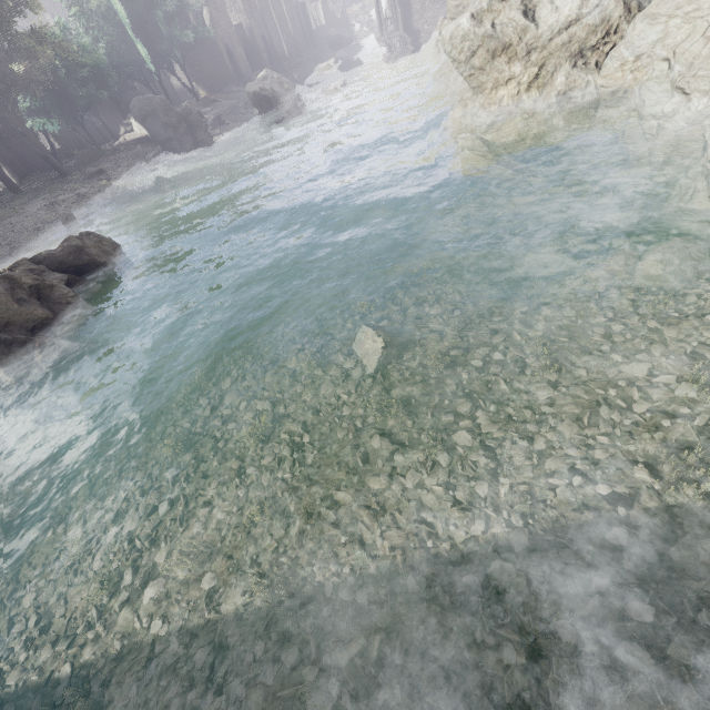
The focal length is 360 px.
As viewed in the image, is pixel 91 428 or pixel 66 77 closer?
pixel 91 428

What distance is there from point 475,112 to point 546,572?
10073mm

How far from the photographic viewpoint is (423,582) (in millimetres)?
3014

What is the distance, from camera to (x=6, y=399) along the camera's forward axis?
714cm

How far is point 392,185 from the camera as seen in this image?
36.6ft

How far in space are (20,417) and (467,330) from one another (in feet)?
29.3

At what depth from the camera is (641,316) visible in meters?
4.29

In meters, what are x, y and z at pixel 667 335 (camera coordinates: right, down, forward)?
(3.45, -0.21, 3.92)

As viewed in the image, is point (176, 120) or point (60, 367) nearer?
point (60, 367)

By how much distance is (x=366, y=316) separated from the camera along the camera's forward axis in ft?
19.8

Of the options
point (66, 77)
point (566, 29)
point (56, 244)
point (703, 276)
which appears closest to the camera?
point (703, 276)

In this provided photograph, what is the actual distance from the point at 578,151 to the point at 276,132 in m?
20.4

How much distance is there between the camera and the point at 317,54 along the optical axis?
220ft

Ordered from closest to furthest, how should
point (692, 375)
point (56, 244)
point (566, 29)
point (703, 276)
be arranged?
1. point (692, 375)
2. point (703, 276)
3. point (566, 29)
4. point (56, 244)

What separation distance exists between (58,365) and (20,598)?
430cm

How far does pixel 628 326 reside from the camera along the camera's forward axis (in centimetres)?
425

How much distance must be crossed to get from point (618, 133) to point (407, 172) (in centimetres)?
591

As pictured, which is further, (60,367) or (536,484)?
(60,367)

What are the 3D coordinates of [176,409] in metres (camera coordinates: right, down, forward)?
(-2.96, 0.91, 5.91)

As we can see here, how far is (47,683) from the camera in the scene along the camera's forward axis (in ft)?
11.9

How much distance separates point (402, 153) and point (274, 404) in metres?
11.7

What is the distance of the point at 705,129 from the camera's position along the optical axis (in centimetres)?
560

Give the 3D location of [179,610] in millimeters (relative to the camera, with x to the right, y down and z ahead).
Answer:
(-1799, 2617, 3633)
